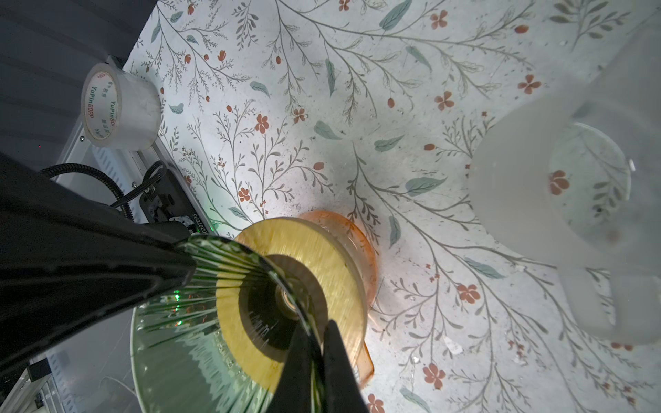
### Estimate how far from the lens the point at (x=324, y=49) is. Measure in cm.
approximately 22.7 centimeters

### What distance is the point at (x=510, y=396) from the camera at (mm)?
approximately 177 millimeters

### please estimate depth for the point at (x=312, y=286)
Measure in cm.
approximately 12.8 centimeters

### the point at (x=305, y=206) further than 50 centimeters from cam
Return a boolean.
false

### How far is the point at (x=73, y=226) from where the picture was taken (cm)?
approximately 7.7 centimeters

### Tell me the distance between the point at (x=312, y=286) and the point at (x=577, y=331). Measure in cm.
approximately 19.3 centimeters

